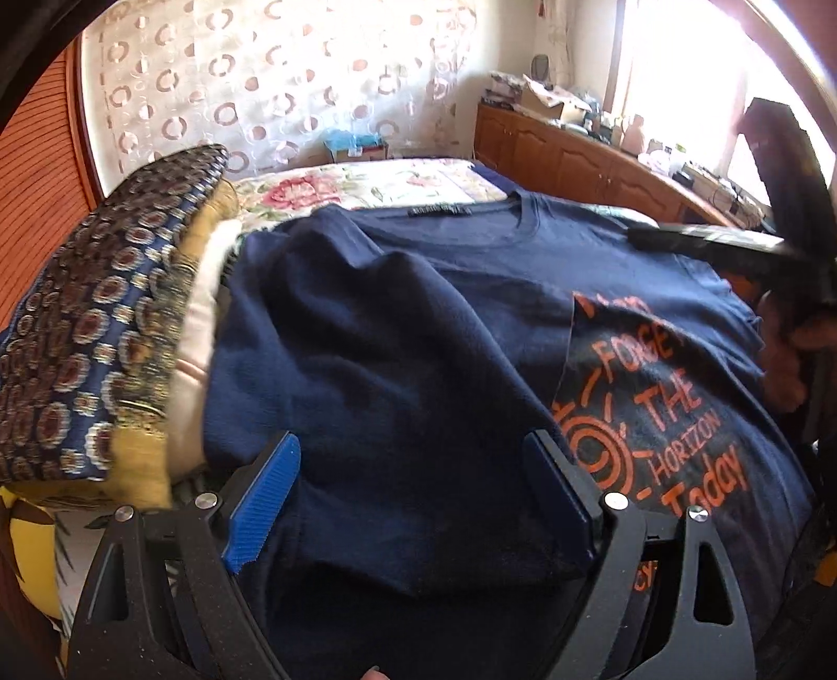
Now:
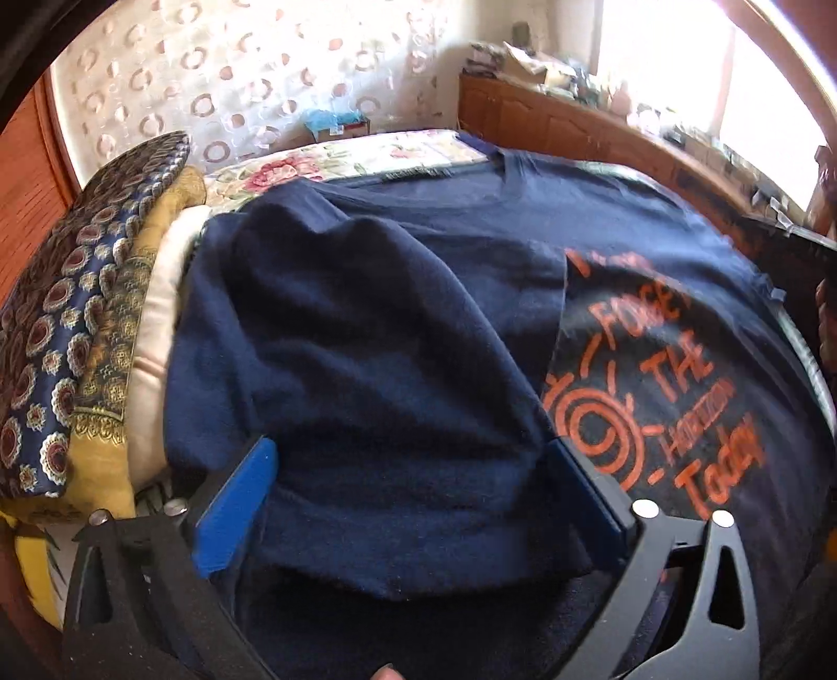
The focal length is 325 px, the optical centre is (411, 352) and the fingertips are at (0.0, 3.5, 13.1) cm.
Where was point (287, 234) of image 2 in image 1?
[326, 261]
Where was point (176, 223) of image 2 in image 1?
[214, 234]
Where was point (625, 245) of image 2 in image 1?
[627, 288]
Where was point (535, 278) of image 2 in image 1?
[546, 316]
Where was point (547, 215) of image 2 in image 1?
[558, 257]
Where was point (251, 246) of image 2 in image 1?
[290, 267]
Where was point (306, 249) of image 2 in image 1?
[342, 276]
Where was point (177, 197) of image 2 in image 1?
[215, 209]
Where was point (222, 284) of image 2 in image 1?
[261, 300]
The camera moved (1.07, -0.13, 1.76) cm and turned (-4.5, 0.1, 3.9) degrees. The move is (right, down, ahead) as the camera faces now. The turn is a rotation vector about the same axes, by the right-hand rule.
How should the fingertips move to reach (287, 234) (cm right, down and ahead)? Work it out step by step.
Same point in image 1: (326, 261)
Lens distortion: too large to triangulate
Estimated depth ≈ 14.2 cm
Right of the camera ≈ -6.0 cm
Down from the camera ≈ -5.7 cm
Offset = (right, down, depth) − fingertips = (-6.0, -5.7, 14.2) − (0.0, 3.5, 13.1) = (-6.0, -9.2, 1.1) cm
Between the fingers? no
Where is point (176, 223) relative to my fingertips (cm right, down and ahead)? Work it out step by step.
Same point in image 1: (214, 234)
Lens distortion: too large to triangulate
Estimated depth ≈ 15.6 cm
Right of the camera ≈ -15.2 cm
Down from the camera ≈ -8.3 cm
Offset = (right, down, depth) − fingertips = (-15.2, -8.3, 15.6) − (0.0, 3.5, 13.1) = (-15.2, -11.8, 2.5) cm
Between the fingers? no
